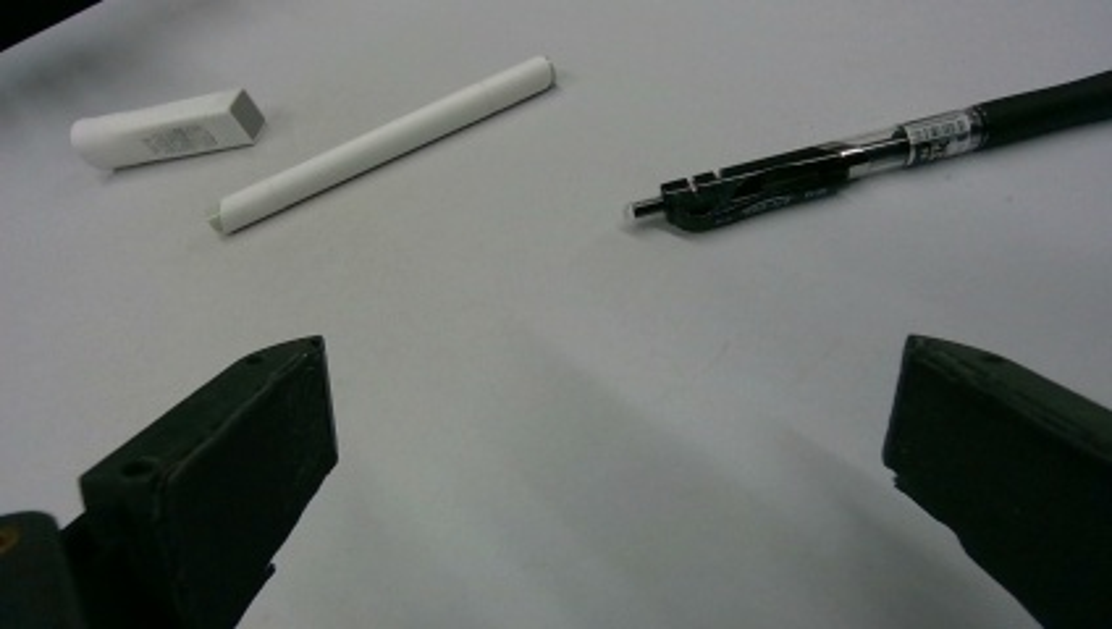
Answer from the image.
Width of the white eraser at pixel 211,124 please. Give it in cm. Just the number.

2.3

